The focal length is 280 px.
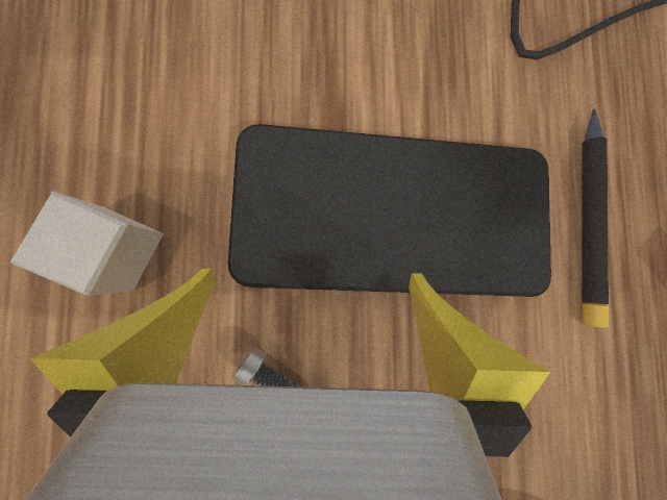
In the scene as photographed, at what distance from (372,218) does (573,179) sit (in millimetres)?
119

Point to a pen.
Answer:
(594, 226)

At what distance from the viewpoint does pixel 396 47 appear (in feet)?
0.48

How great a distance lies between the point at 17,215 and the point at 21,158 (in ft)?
0.08

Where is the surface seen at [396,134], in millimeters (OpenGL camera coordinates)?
(33, 60, -144)

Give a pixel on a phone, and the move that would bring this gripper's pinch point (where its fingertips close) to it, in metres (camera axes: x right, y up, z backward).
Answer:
[388, 214], offset (0.035, 0.028, -0.020)

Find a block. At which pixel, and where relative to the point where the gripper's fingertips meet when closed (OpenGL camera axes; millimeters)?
[87,247], offset (-79, 12, 14)

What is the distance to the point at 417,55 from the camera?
0.15 m

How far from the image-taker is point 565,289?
0.482 feet

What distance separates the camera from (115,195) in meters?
0.13

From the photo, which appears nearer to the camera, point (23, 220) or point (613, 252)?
point (23, 220)

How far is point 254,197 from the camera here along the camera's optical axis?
0.412 feet

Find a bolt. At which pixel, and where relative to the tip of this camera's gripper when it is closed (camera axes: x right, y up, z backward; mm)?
(258, 371), offset (-23, -41, -6)

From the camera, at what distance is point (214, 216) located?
131 mm

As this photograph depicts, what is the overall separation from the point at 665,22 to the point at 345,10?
196 millimetres

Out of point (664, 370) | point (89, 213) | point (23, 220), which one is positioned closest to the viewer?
point (89, 213)

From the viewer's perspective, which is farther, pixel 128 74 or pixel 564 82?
pixel 564 82

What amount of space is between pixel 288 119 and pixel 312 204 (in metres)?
0.05

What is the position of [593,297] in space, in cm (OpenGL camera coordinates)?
(13.2, -2.4, -14.0)

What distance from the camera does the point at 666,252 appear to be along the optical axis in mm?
155

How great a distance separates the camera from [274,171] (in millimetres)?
127
